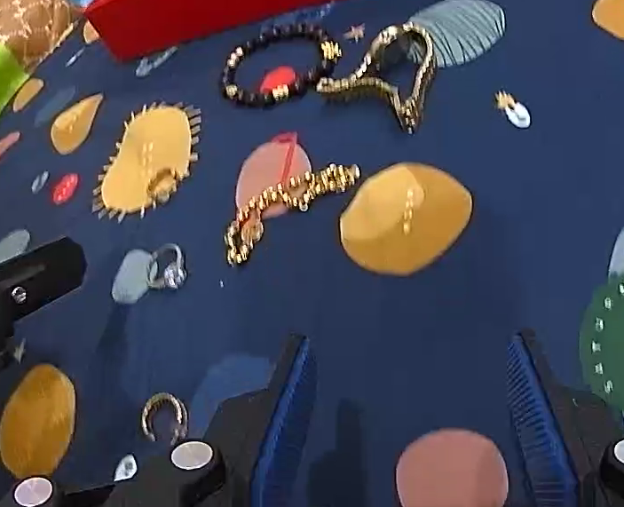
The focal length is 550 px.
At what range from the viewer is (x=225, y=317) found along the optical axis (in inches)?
7.63

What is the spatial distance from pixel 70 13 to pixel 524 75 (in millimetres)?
480

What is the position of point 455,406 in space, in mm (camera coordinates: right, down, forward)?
(38, 42, 143)

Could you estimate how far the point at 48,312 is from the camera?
240 millimetres

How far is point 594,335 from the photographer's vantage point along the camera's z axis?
13.4 cm

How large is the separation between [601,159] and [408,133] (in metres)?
0.074

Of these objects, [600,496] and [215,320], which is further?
[215,320]

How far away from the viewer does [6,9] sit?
18.36 inches

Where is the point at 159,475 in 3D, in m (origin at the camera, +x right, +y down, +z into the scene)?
(-0.025, 0.034, 0.078)

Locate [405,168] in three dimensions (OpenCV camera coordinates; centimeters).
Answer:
(3.3, -3.1, 19.5)

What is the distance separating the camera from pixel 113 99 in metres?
0.321

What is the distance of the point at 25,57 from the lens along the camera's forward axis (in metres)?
0.456

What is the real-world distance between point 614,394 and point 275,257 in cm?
12.3

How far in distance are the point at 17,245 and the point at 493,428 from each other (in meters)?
0.268

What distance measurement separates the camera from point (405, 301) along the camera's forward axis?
0.166 m

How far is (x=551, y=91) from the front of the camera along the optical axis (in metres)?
0.185

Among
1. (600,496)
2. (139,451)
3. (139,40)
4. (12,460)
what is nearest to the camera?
(600,496)

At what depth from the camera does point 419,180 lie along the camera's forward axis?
0.189 meters

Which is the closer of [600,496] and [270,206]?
[600,496]

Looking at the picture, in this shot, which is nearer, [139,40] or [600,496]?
[600,496]

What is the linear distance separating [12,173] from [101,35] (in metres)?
0.111

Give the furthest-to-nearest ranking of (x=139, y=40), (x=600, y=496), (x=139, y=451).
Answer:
(x=139, y=40), (x=139, y=451), (x=600, y=496)
